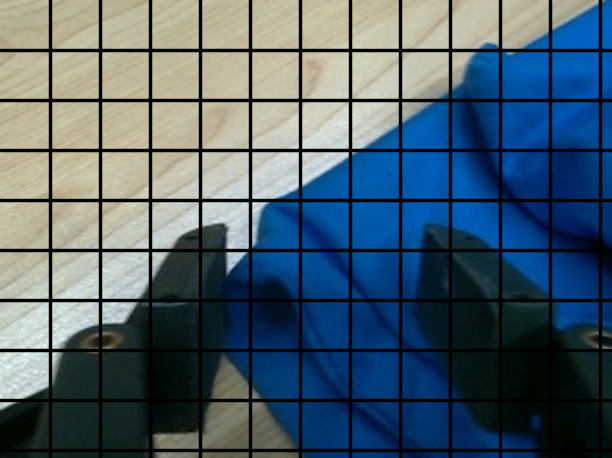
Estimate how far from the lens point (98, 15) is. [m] 0.145 m
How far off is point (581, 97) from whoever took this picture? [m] 0.108 m
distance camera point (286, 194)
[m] 0.120 m
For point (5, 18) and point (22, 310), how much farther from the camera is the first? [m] 0.038 m
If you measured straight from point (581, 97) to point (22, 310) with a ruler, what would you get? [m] 0.137 m
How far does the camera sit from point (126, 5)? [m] 0.148 m
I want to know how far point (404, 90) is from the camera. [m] 0.142 m
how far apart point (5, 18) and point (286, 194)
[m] 0.109 m
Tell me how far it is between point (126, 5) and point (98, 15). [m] 0.010 m
